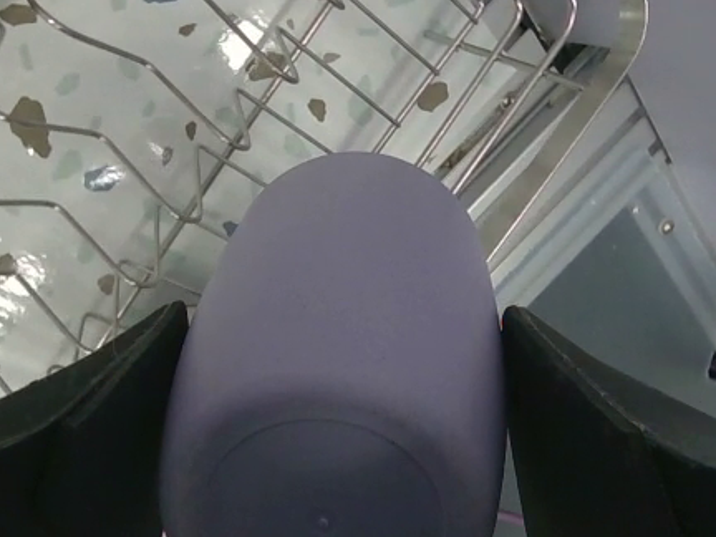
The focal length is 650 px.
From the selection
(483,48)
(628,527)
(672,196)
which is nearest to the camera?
(628,527)

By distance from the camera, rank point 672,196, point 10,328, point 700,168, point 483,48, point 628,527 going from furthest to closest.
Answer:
point 672,196 > point 700,168 > point 483,48 > point 10,328 > point 628,527

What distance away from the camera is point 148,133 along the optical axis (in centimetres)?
29.5

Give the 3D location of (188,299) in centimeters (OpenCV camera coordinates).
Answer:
(-8.8, 1.6, 33.7)

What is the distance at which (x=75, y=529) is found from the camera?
90 mm

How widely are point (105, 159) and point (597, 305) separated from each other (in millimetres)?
333

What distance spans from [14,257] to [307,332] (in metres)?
0.246

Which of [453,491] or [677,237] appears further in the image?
[677,237]

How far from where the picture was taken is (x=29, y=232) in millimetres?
292

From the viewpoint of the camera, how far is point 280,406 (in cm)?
9.3

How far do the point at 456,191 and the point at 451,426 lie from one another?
301 mm

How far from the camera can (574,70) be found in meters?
0.389

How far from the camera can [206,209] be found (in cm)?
32.1

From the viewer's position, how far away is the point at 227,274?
0.405 ft

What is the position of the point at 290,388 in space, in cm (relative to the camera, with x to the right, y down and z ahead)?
(-1.0, 1.7, 9.3)

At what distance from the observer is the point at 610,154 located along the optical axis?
1.326 feet

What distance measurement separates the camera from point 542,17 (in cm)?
36.8

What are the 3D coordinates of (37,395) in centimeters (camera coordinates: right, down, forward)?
(-4.7, 1.9, 9.6)

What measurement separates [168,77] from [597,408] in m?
0.255

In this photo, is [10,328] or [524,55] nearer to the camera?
[10,328]

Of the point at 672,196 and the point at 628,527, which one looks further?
the point at 672,196

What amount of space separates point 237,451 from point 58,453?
0.024 meters

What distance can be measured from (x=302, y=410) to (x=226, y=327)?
2.3cm
